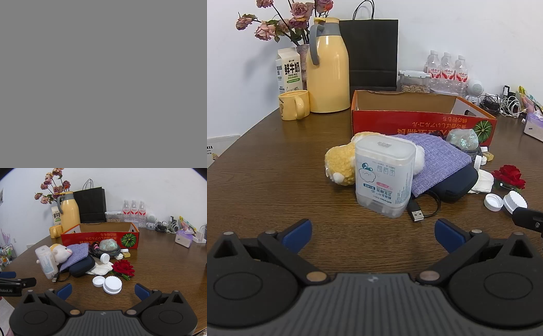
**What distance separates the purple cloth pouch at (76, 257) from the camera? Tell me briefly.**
The purple cloth pouch at (76, 257) sits about 25.9 cm away.

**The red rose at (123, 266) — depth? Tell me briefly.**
22.6 cm or so.

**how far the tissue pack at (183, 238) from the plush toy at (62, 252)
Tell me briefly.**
About 58.3 cm, straight-line.

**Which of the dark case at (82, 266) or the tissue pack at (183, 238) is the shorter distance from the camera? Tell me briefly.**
The dark case, by the look of it.

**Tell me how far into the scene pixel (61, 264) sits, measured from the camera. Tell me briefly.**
Roughly 28.3 cm.

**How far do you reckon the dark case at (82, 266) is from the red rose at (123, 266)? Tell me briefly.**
9.9 cm or so.

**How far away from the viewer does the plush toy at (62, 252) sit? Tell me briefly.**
About 26.1 cm from the camera.

